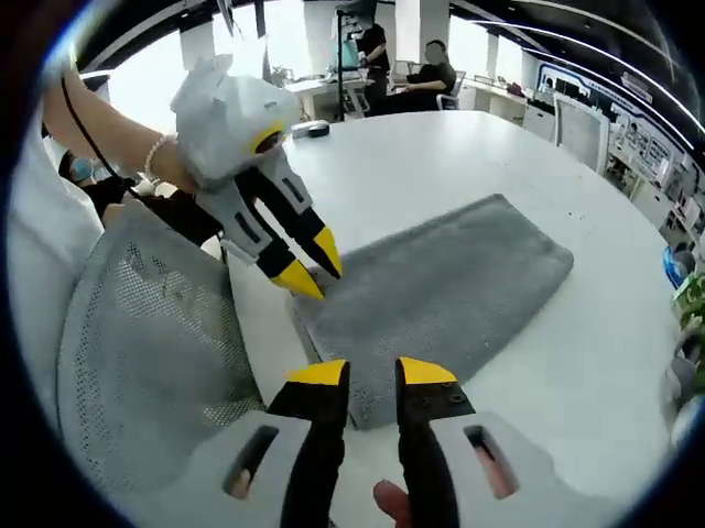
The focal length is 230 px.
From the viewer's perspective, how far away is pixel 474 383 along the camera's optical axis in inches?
6.69

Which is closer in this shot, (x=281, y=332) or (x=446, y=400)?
(x=446, y=400)

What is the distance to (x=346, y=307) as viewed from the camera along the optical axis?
231mm

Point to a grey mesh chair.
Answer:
(154, 352)

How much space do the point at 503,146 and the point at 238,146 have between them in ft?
2.360

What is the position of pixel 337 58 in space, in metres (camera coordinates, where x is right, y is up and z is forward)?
(-0.217, 1.618, 1.360)

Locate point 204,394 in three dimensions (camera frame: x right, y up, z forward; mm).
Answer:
(-141, -120, 142)

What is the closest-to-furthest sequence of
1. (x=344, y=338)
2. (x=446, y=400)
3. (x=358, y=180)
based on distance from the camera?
(x=446, y=400)
(x=344, y=338)
(x=358, y=180)

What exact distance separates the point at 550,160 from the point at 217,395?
3.096ft

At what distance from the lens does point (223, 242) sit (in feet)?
0.479

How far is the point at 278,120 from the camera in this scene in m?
0.106

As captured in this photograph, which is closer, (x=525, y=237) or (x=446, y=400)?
(x=446, y=400)

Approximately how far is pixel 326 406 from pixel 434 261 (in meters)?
0.223

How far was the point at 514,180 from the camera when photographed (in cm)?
40.8

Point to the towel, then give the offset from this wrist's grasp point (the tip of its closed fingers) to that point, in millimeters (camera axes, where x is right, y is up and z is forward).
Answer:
(452, 287), offset (83, 24, 111)

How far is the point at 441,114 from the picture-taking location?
2.504 ft

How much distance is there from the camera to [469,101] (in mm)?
2397

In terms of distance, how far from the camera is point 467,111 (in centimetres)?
86.0

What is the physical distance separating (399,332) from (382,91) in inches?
100.72
